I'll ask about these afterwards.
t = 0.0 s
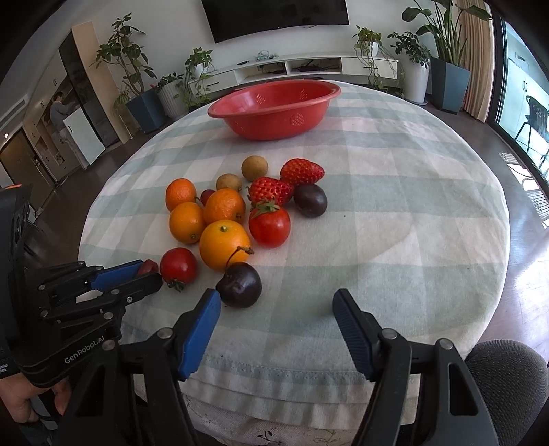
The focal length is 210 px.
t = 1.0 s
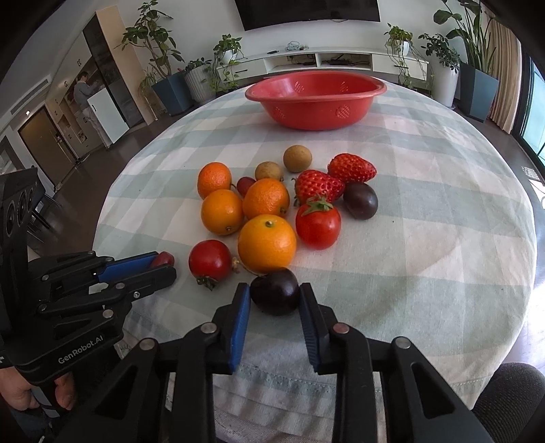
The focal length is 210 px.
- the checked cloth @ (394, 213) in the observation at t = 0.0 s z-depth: 16.3 centimetres
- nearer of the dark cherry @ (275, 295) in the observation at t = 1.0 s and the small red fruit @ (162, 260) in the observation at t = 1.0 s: The dark cherry
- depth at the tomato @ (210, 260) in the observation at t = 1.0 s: 13.5 centimetres
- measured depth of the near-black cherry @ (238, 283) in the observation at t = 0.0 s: 12.6 centimetres
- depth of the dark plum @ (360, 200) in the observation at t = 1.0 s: 14.0 centimetres
